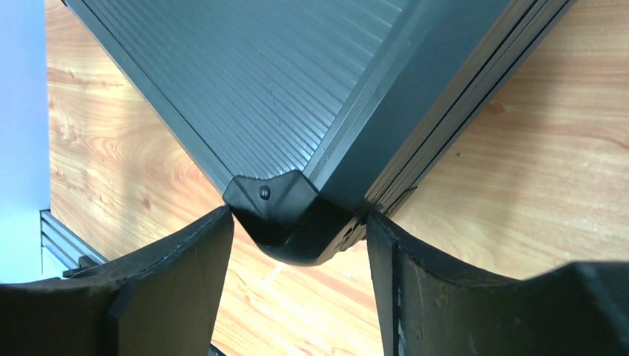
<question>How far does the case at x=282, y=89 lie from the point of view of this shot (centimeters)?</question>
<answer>12.4cm.</answer>
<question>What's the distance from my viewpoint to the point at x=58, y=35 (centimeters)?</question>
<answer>It's roughly 50.4cm from the lens.</answer>
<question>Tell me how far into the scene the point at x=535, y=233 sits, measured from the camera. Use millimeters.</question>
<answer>Approximately 159mm.</answer>
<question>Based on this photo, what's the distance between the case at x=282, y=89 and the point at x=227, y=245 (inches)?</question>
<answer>I'd say 2.8in.</answer>
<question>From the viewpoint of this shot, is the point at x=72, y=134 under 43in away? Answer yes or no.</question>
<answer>Yes.</answer>
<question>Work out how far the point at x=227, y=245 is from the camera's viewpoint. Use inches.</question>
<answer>Close to 5.5in.</answer>
